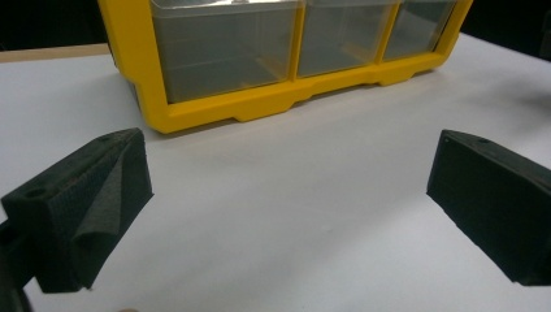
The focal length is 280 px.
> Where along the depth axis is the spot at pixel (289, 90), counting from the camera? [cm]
26.4 cm.
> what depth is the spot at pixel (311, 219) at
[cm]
18.2 cm.
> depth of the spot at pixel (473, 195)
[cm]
7.6 cm.
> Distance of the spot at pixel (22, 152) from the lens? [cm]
20.4 cm.
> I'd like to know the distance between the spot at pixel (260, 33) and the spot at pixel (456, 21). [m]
0.282 m.
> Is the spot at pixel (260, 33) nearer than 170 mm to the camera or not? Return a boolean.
False
